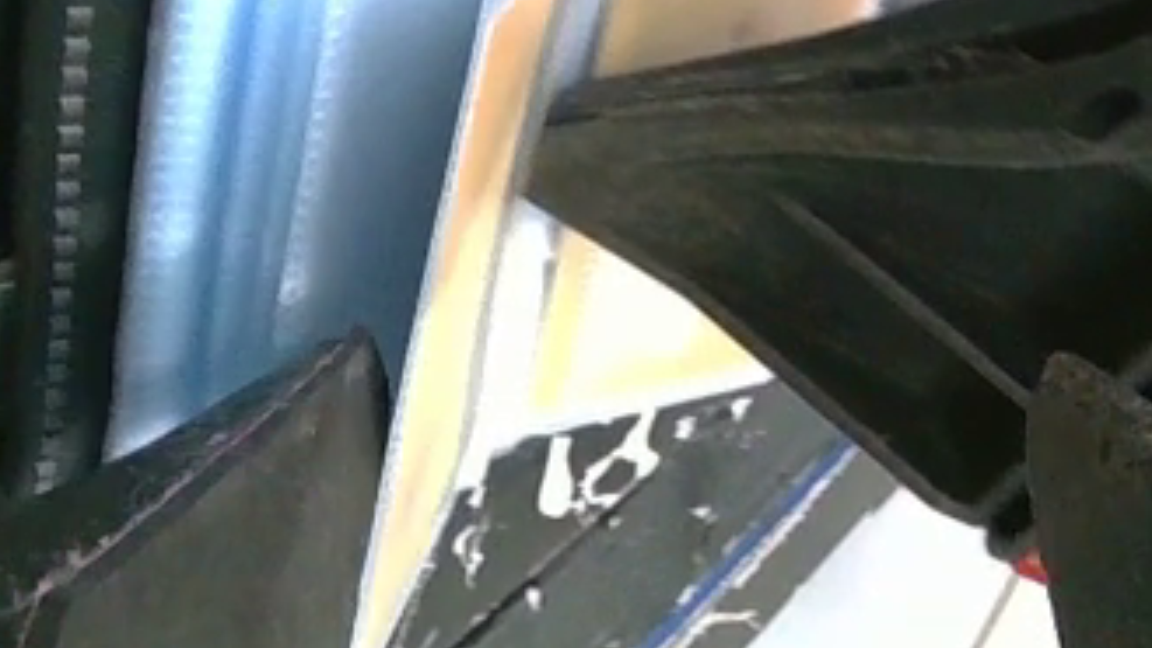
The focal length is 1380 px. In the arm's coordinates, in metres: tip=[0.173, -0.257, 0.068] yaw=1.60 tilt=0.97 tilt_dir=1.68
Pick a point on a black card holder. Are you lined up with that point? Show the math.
Black card holder: at (89, 5)
Going straight down, the gripper lands at: (444, 222)
Gap right in the image ≈ -0.022 m
Gap up in the image ≈ 0.040 m
Image right, in the arm's axes = (cos(yaw), sin(yaw)) = (cos(1.60), sin(1.60)) = (-0.029, 1.000)
Image up, in the arm's axes = (-sin(yaw), cos(yaw)) = (-1.000, -0.029)
Move = gap right × image right + gap up × image up = -0.022 × (-0.029, 1.000) + 0.040 × (-1.000, -0.029) = (-0.039, -0.023) m
New position = tip + move = (0.173, -0.257) + (-0.039, -0.023) = (0.134, -0.280) m
Length of the move = √((-0.039)² + (-0.023)²) = 0.045 m
Lined up (within 0.02 m)? 0.045 ≥ 0.02, so no
